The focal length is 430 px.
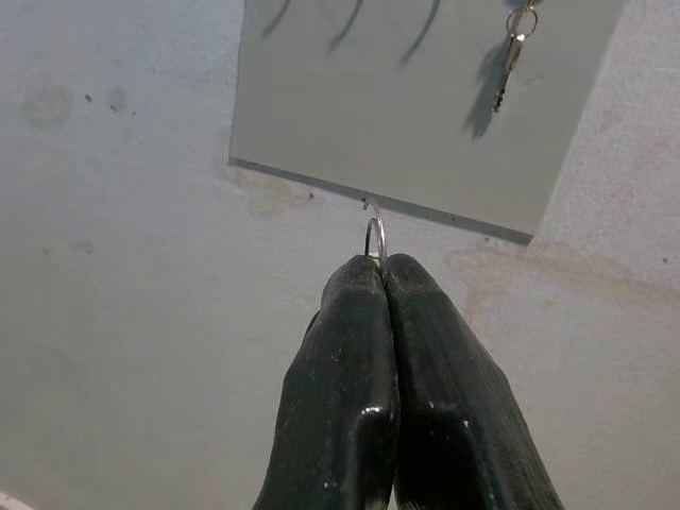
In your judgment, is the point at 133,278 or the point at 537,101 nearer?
the point at 537,101

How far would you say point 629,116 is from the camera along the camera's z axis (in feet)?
1.05

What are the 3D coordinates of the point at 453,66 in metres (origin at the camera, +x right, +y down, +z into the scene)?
(0.091, -0.147, 0.343)

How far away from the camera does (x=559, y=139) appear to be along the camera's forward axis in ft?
1.10

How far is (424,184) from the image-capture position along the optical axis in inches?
14.98

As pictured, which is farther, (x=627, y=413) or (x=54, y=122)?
(x=54, y=122)

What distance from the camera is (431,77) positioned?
351 millimetres

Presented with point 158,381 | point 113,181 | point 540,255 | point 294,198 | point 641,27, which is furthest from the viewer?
point 158,381

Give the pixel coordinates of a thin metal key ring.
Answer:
[374, 233]

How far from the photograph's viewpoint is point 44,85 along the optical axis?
0.48 metres

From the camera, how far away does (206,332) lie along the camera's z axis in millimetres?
520

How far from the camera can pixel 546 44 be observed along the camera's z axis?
1.045 ft

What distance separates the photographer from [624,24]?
0.997 feet

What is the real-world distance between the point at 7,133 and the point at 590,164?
0.64 m

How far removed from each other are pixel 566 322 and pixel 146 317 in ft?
1.58

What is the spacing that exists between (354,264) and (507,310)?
0.34 metres

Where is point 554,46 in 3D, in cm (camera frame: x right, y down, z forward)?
(16.0, -15.2, 31.7)
